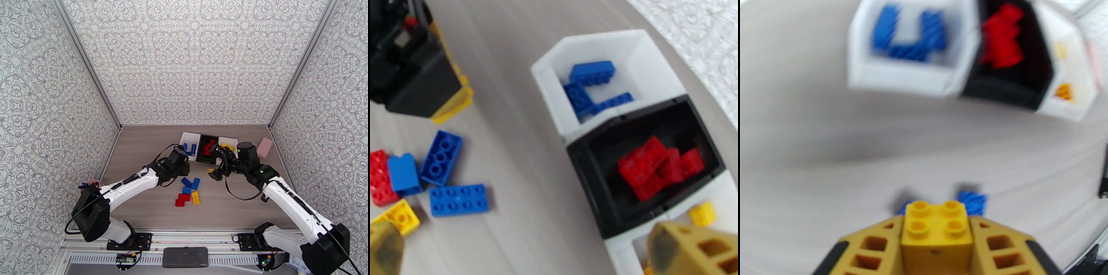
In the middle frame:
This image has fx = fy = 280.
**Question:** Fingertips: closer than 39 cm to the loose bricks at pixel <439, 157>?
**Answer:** yes

